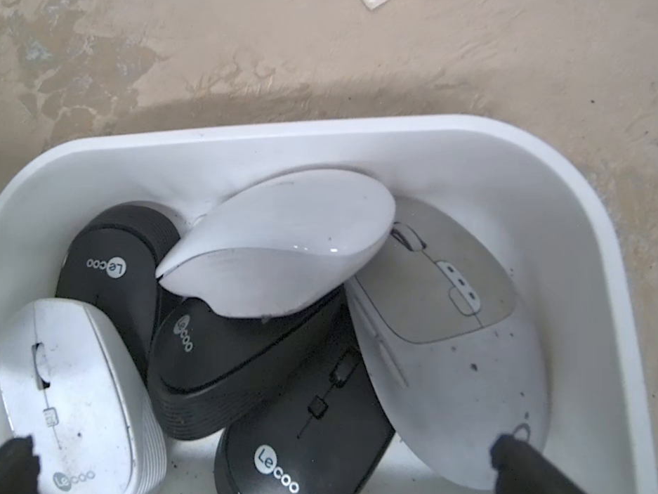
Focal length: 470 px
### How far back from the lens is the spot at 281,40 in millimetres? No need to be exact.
269

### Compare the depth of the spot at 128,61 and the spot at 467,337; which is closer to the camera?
spot at 467,337

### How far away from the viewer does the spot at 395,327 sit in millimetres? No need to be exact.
181

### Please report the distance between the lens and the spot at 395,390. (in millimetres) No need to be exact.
182

